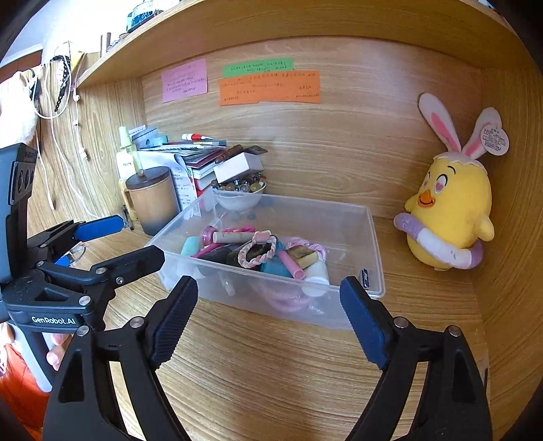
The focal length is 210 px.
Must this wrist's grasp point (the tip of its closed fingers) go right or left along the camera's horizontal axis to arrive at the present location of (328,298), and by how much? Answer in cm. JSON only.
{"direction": "right", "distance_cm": 5.4}

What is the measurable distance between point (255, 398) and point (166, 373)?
96 millimetres

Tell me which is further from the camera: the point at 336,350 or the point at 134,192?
the point at 134,192

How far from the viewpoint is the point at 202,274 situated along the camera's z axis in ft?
0.69

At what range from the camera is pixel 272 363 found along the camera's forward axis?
17.6 centimetres

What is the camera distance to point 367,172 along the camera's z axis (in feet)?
1.16

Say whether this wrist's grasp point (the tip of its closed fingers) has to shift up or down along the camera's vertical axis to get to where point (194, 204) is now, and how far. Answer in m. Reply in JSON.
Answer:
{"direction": "up", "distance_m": 0.068}

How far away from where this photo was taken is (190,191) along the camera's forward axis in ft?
1.29

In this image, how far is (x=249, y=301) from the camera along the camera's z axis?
215 millimetres

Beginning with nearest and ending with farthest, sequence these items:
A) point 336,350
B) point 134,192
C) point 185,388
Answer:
point 185,388 → point 336,350 → point 134,192

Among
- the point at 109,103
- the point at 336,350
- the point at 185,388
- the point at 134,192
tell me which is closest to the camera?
the point at 185,388

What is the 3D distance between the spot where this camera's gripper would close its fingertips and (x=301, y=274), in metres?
0.08

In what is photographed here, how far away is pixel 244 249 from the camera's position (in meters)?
0.23

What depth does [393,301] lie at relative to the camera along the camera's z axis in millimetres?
222

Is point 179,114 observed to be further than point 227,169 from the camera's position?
Yes

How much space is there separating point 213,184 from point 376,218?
33.8cm

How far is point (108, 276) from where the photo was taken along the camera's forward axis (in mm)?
87

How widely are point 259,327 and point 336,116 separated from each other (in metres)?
0.35

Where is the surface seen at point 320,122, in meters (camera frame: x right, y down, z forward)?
(0.096, -0.186, 0.340)

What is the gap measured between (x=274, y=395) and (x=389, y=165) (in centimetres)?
38.9

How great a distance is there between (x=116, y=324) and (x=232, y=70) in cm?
48.0

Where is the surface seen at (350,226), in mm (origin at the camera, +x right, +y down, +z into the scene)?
(125, 1, 297)

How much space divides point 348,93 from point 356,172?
149 millimetres

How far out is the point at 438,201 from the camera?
0.21 m

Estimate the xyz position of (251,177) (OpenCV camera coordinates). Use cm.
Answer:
(-3.1, -9.3, 40.0)

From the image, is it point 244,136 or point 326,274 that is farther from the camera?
point 244,136

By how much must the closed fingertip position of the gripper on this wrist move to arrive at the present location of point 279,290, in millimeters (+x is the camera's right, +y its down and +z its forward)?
(10, 24, 58)
